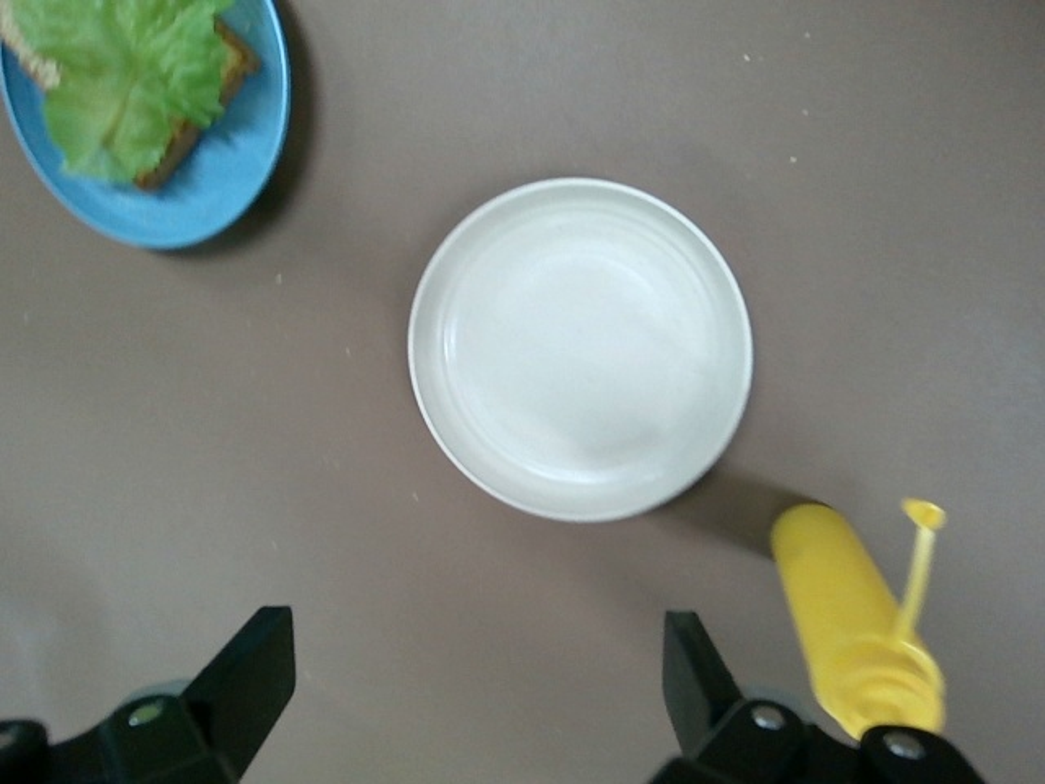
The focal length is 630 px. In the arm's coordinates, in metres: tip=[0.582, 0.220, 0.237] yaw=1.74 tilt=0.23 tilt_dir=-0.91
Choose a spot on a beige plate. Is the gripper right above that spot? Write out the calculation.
Beige plate: at (582, 347)
Where the gripper would land: (581, 408)
Error right in the picture ≈ 0.000 m
Error up in the picture ≈ 0.037 m
Picture right, in the arm's axes = (cos(yaw), sin(yaw)) = (cos(1.74), sin(1.74)) = (-0.168, 0.986)
Picture up, in the arm's axes = (-sin(yaw), cos(yaw)) = (-0.986, -0.168)
Move = error right * picture right + error up * picture up = 0.000 * (-0.168, 0.986) + 0.037 * (-0.986, -0.168) = (-0.036, -0.006) m
Goal = tip + move = (0.582, 0.220) + (-0.036, -0.006) = (0.546, 0.214) m
Length of the move = sqrt((-0.036)^2 + (-0.006)^2) = 0.036 m
Lined up (within 0.02 m)? 0.036 >= 0.02, so no
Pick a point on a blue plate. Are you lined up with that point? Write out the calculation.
Blue plate: at (211, 195)
Where the gripper would land: (581, 408)
Error right in the picture ≈ -0.232 m
Error up in the picture ≈ 0.131 m
Picture right, in the arm's axes = (cos(yaw), sin(yaw)) = (cos(1.74), sin(1.74)) = (-0.168, 0.986)
Picture up, in the arm's axes = (-sin(yaw), cos(yaw)) = (-0.986, -0.168)
Move = error right * picture right + error up * picture up = -0.232 * (-0.168, 0.986) + 0.131 * (-0.986, -0.168) = (-0.090, -0.251) m
Goal = tip + move = (0.582, 0.220) + (-0.090, -0.251) = (0.492, -0.031) m
Length of the move = sqrt((-0.090)^2 + (-0.251)^2) = 0.267 m
Lined up (within 0.02 m)? 0.267 >= 0.02, so no
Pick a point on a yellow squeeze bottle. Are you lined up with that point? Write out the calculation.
Yellow squeeze bottle: at (849, 636)
Where the gripper would land: (581, 408)
Error right in the picture ≈ 0.125 m
Error up in the picture ≈ -0.062 m
Picture right, in the arm's axes = (cos(yaw), sin(yaw)) = (cos(1.74), sin(1.74)) = (-0.168, 0.986)
Picture up, in the arm's axes = (-sin(yaw), cos(yaw)) = (-0.986, -0.168)
Move = error right * picture right + error up * picture up = 0.125 * (-0.168, 0.986) + (-0.062) * (-0.986, -0.168) = (0.040, 0.134) m
Goal = tip + move = (0.582, 0.220) + (0.040, 0.134) = (0.622, 0.354) m
Length of the move = sqrt(0.040^2 + 0.134^2) = 0.140 m
Lined up (within 0.02 m)? 0.140 >= 0.02, so no
